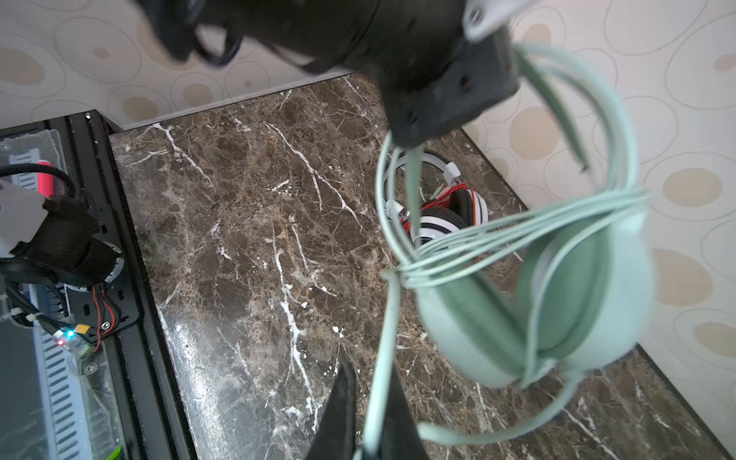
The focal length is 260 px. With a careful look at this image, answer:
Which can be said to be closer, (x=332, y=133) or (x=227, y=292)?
(x=227, y=292)

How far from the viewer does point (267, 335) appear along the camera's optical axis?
394mm

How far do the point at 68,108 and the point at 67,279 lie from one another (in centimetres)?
35.1

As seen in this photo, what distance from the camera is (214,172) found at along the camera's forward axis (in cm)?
49.0

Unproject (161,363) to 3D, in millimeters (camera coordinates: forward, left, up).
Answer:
(357, 285, -177)

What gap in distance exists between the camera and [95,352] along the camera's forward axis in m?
0.342

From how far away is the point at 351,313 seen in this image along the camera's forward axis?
16.84 inches

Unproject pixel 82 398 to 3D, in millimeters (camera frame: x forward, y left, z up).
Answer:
(326, 362, -203)

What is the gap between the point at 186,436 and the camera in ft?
1.089

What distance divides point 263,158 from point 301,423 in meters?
0.435

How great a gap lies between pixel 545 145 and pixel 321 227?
0.491 meters

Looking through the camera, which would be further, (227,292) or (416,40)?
(227,292)

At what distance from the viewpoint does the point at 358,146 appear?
1.899ft

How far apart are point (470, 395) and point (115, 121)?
83.0 cm

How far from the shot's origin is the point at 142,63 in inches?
18.98

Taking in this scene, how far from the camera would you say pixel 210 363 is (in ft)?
1.206

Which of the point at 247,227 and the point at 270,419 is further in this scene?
the point at 247,227

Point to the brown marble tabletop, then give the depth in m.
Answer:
[259,239], 0.453 m

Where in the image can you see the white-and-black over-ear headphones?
(438,227)

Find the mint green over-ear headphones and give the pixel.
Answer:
(558,303)
